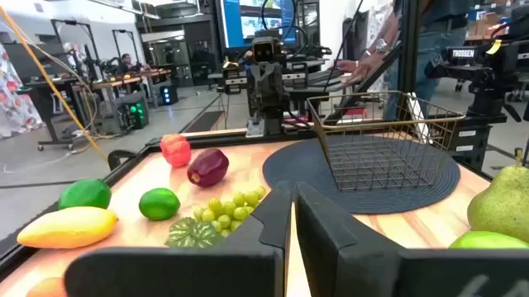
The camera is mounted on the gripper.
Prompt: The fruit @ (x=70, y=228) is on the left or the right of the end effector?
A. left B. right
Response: A

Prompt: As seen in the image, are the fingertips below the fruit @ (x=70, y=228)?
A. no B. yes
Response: A

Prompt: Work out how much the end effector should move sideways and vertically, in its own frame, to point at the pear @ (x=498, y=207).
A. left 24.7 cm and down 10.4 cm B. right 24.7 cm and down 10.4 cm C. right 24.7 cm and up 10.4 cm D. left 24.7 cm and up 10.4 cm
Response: B

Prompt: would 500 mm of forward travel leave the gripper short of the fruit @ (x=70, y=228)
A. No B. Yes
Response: A

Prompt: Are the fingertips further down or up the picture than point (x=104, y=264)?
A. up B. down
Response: A

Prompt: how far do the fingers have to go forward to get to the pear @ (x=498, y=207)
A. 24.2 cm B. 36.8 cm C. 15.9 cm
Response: C

